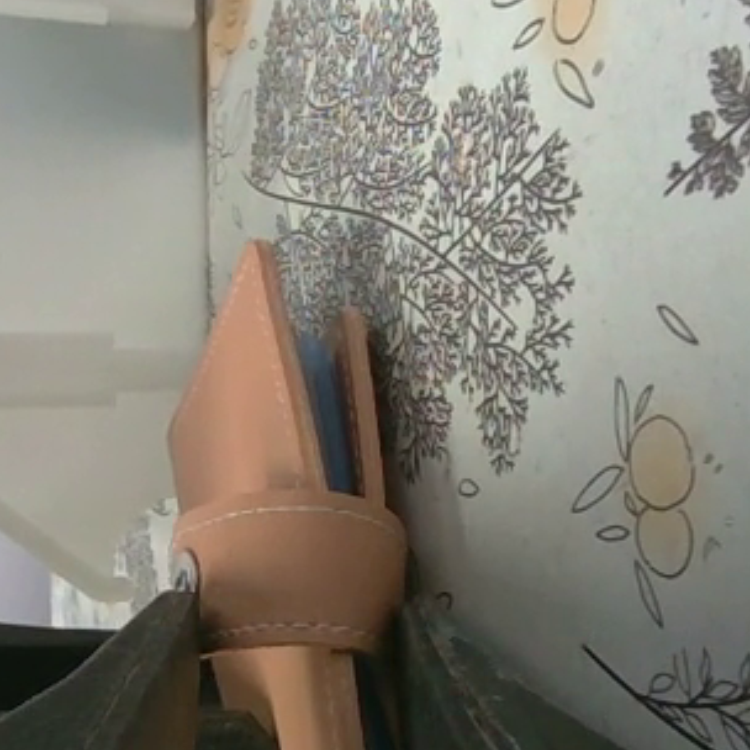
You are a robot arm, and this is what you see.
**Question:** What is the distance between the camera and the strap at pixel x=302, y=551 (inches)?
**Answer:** Roughly 5.6 inches

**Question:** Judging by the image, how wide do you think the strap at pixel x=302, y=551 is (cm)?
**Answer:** Roughly 2.8 centimeters

